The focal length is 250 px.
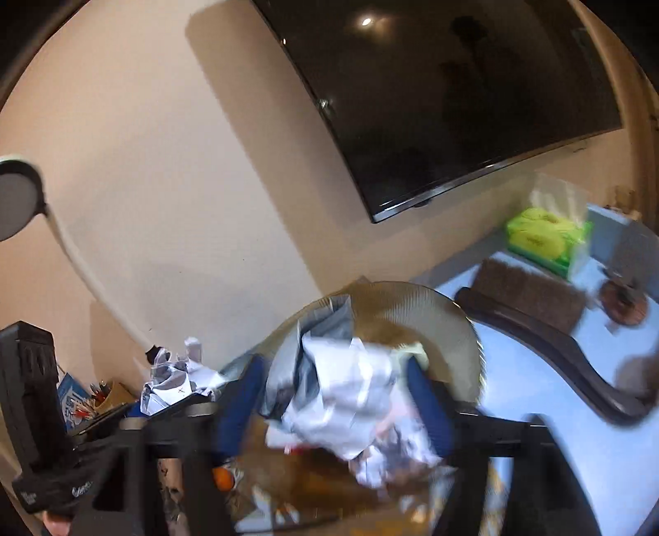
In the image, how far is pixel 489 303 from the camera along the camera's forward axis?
0.901ft

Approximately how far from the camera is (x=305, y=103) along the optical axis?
0.254 m

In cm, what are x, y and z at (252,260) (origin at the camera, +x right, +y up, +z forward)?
(-10.8, 3.9, 33.4)

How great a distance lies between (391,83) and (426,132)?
0.061m

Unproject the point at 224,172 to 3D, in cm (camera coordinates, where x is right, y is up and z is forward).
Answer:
(-13.3, 14.5, 27.2)

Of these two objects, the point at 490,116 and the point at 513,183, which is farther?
the point at 513,183

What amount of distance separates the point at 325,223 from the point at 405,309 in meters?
0.154

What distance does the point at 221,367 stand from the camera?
1.321 feet

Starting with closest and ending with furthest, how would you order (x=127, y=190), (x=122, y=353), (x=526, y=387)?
1. (x=526, y=387)
2. (x=127, y=190)
3. (x=122, y=353)

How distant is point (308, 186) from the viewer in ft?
1.012

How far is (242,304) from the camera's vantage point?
0.360 meters

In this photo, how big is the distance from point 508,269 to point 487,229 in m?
0.143

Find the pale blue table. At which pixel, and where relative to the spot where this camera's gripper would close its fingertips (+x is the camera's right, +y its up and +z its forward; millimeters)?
(527,396), offset (194, -71, 50)

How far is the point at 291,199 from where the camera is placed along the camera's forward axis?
31.1 centimetres

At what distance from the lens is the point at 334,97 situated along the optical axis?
181mm

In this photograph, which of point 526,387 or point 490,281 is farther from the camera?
point 490,281

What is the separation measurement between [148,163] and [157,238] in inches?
4.12

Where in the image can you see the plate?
(433, 318)

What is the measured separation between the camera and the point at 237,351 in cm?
39.6
